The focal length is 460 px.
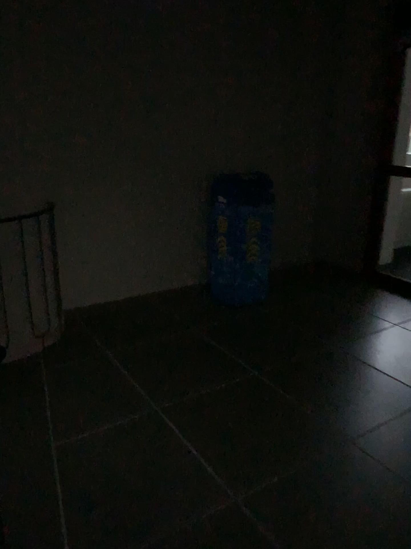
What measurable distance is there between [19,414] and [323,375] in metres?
1.74

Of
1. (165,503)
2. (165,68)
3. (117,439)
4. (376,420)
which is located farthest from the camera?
(165,68)

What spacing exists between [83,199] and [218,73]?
4.87ft

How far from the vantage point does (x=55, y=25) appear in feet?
9.72

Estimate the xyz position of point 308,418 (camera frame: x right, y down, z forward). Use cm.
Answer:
(54, 78, 237)

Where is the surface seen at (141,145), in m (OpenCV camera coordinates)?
(-0.48, -0.93, 3.48)

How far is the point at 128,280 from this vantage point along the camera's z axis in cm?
375

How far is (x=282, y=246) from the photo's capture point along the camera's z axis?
450cm

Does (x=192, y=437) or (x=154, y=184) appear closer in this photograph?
(x=192, y=437)

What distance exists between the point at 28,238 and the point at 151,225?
0.97 m

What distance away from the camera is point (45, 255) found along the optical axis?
3322mm

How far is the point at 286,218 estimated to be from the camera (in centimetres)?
444

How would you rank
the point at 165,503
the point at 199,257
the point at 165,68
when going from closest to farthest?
the point at 165,503, the point at 165,68, the point at 199,257

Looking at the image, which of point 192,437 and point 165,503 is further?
point 192,437

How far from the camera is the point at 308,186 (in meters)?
4.50

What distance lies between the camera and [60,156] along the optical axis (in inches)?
126

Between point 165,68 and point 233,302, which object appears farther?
point 233,302

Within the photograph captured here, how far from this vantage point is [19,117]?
2.98 m

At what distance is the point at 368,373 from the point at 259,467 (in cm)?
112

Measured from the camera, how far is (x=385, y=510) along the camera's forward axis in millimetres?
1812

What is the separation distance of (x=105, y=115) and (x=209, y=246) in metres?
1.36

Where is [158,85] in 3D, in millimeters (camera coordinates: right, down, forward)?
(-347, -1368, 3418)

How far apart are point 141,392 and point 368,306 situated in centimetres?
218
